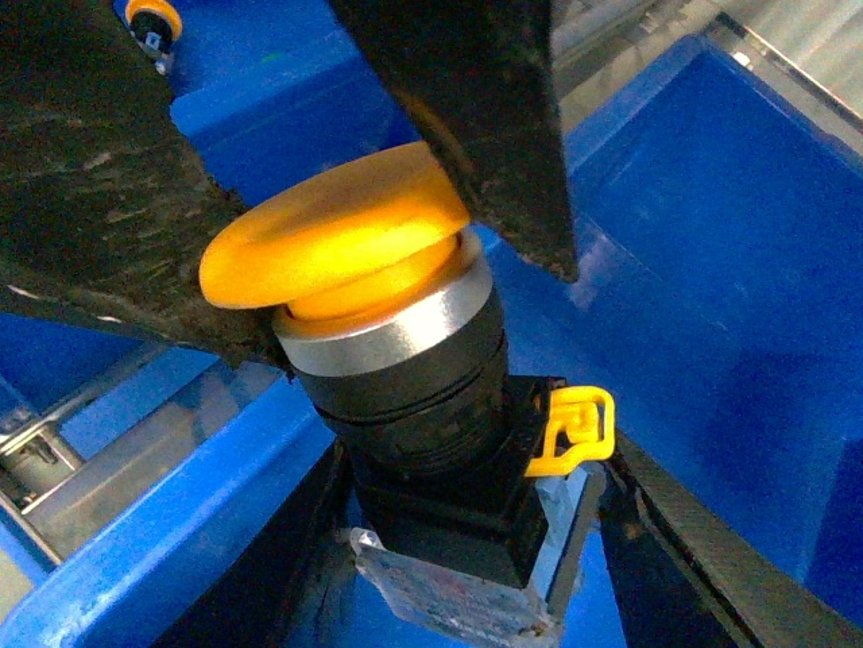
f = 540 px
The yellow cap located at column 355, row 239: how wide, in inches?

around 1.3 inches

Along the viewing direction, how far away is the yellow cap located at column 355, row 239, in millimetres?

around 56 millimetres

